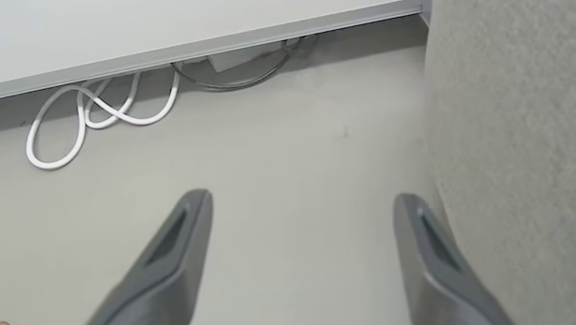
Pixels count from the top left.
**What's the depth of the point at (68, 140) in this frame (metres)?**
0.591 metres

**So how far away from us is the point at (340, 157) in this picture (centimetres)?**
49.5 centimetres

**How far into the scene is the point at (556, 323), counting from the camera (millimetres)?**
147 millimetres

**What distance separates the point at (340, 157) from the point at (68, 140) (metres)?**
0.350 metres

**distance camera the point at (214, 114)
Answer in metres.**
0.580 metres

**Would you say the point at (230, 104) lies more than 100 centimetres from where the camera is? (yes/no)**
No

